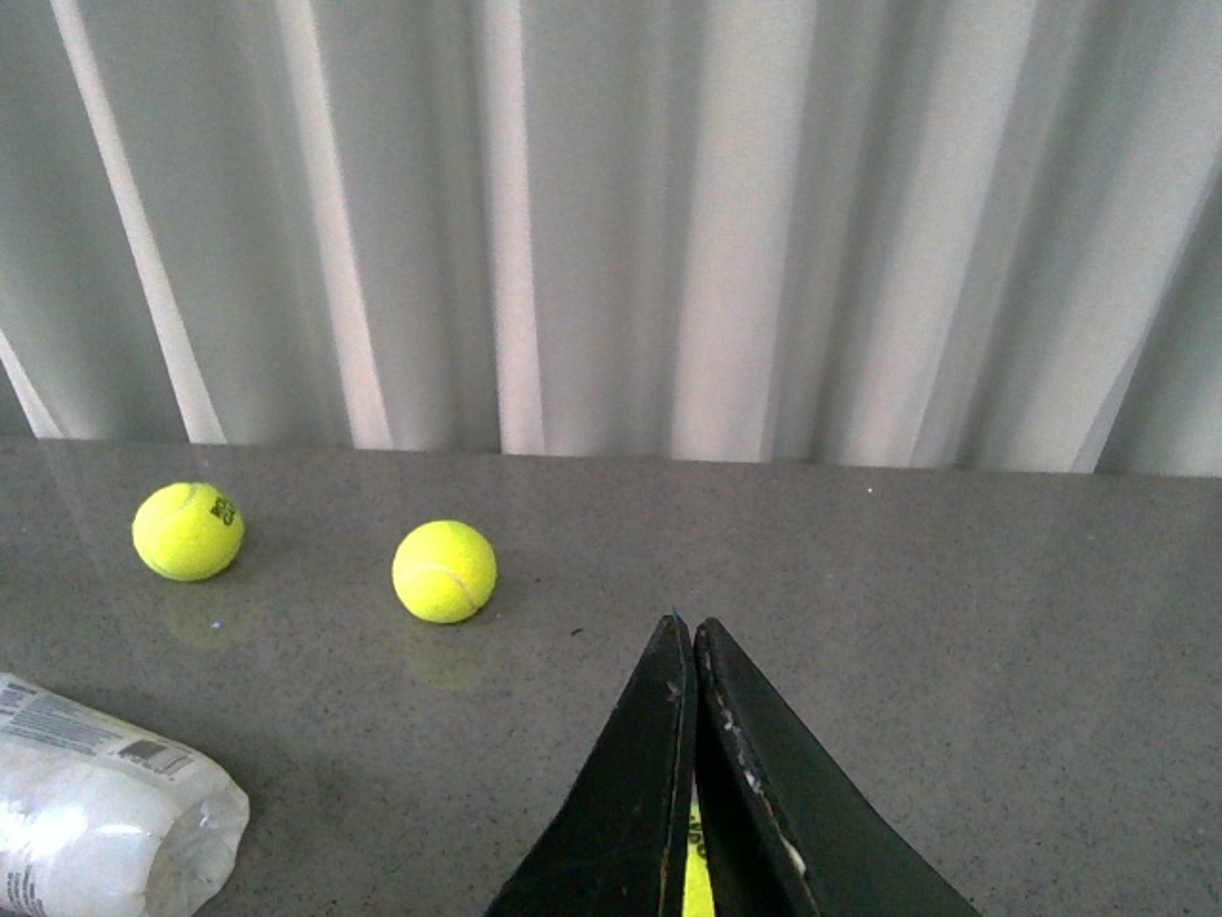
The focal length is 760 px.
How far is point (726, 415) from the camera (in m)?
0.69
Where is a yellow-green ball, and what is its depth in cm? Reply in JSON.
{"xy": [188, 526], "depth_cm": 51.3}
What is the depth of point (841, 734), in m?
0.44
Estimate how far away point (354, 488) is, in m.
0.64
